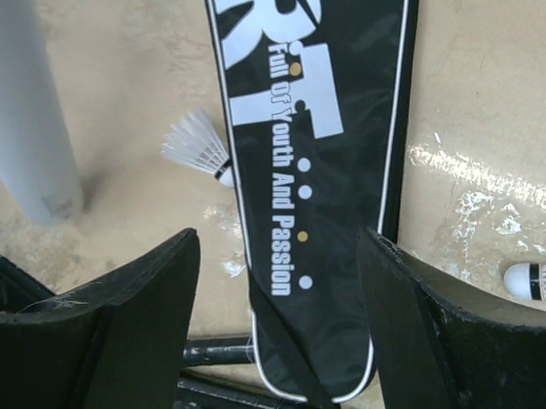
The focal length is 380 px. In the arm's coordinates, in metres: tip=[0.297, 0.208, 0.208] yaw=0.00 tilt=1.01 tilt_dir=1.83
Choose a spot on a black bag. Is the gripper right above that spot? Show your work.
Black bag: at (331, 66)
Where the gripper would land: (366, 227)
Gap right in the image ≈ -0.023 m
Gap up in the image ≈ 0.140 m
Image right, in the arm's axes = (cos(yaw), sin(yaw)) = (cos(0.00), sin(0.00)) = (1.000, 0.000)
Image up, in the arm's axes = (-sin(yaw), cos(yaw)) = (0.000, 1.000)
Move = gap right × image right + gap up × image up = -0.023 × (1.000, 0.000) + 0.140 × (0.000, 1.000) = (-0.023, 0.140) m
New position = tip + move = (0.297, 0.208) + (-0.023, 0.140) = (0.274, 0.348) m
Length of the move = √((-0.023)² + 0.140²) = 0.142 m
Lined up (within 0.02 m)? 0.142 ≥ 0.02, so no
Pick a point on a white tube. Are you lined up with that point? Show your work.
White tube: at (15, 114)
Where the gripper would land: (366, 227)
Gap right in the image ≈ -0.228 m
Gap up in the image ≈ 0.085 m
Image right, in the arm's axes = (cos(yaw), sin(yaw)) = (cos(0.00), sin(0.00)) = (1.000, 0.000)
Image up, in the arm's axes = (-sin(yaw), cos(yaw)) = (0.000, 1.000)
Move = gap right × image right + gap up × image up = -0.228 × (1.000, 0.000) + 0.085 × (0.000, 1.000) = (-0.228, 0.085) m
New position = tip + move = (0.297, 0.208) + (-0.228, 0.085) = (0.069, 0.293) m
Length of the move = √((-0.228)² + 0.085²) = 0.243 m
Lined up (within 0.02 m)? 0.243 ≥ 0.02, so no
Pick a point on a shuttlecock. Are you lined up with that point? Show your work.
Shuttlecock: at (198, 147)
Where the gripper would land: (366, 227)
Gap right in the image ≈ -0.145 m
Gap up in the image ≈ 0.074 m
Image right, in the arm's axes = (cos(yaw), sin(yaw)) = (cos(0.00), sin(0.00)) = (1.000, 0.000)
Image up, in the arm's axes = (-sin(yaw), cos(yaw)) = (0.000, 1.000)
Move = gap right × image right + gap up × image up = -0.145 × (1.000, 0.000) + 0.074 × (0.000, 1.000) = (-0.145, 0.074) m
New position = tip + move = (0.297, 0.208) + (-0.145, 0.074) = (0.152, 0.282) m
Length of the move = √((-0.145)² + 0.074²) = 0.163 m
Lined up (within 0.02 m)? 0.163 ≥ 0.02, so no
